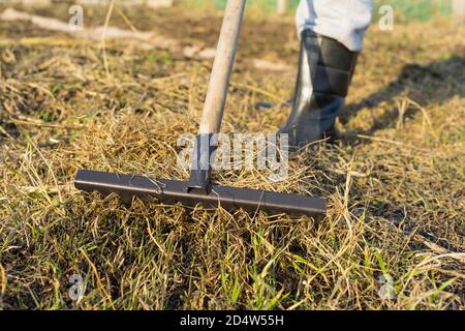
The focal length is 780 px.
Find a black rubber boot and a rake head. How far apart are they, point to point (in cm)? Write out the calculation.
Black rubber boot: pixel (318, 89), depth ≈ 188.5 cm
Rake head: pixel (196, 198), depth ≈ 135.6 cm
Difference across the image ≈ 36.1 cm
Depth difference = 188.5 − 135.6 = 52.9 cm
Distance = √(difference across the image² + depth difference²) = √(36.1² + 52.9²) = 64.0 cm
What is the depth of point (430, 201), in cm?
166.0
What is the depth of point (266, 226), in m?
1.375
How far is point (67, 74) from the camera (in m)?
2.188
